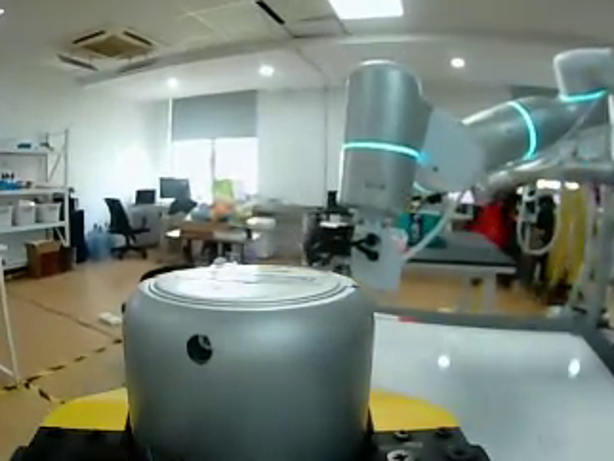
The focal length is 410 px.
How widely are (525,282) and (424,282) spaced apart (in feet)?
4.353

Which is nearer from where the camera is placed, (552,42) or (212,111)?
(552,42)

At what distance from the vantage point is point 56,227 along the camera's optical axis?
438.3 cm

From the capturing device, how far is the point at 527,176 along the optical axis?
1.508m

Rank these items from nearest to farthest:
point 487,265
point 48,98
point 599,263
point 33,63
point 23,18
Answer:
point 487,265 → point 599,263 → point 23,18 → point 33,63 → point 48,98

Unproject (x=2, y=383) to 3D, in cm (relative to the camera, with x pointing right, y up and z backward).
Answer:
(-154.7, -82.8, -154.7)

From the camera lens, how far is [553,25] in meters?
2.968

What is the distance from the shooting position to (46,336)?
2.270 m

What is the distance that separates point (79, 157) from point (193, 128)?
1734 millimetres

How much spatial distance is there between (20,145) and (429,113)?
15.820 ft

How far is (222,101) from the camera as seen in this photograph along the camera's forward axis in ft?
18.102

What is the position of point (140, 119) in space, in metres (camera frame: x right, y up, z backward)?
(-2.592, 1.762, -5.782)

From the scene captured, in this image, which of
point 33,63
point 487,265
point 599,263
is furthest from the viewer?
point 33,63

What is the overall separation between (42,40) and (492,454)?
4.712m

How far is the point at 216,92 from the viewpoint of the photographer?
549.9 cm

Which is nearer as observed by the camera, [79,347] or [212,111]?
[79,347]

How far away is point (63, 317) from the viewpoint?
265.7cm

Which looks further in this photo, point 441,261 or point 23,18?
point 23,18

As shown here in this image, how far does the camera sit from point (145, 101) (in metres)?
5.805

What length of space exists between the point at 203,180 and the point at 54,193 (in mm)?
2141

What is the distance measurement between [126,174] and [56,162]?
129.6cm

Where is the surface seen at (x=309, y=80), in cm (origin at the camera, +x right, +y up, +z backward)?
(7.1, 201.8, -520.5)

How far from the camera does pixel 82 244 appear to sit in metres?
4.704
